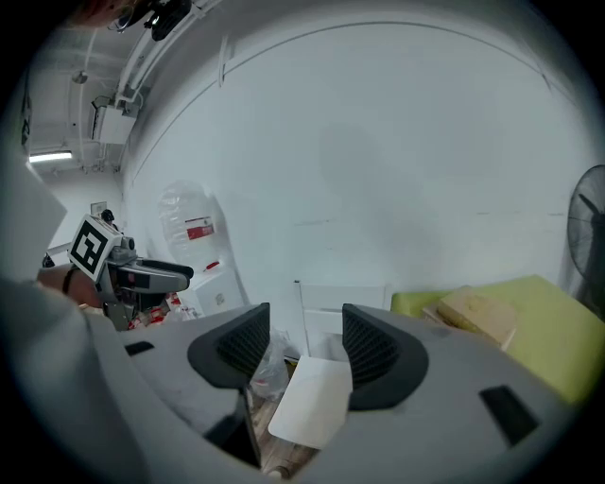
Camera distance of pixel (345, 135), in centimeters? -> 48.7 centimeters
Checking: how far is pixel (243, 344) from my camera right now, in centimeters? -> 6.5 centimeters
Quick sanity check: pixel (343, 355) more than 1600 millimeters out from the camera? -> no
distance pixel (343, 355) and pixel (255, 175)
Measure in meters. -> 1.163 meters
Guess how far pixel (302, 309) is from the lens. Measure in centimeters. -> 56.4 centimeters
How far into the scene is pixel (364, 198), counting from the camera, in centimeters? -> 52.2 centimeters
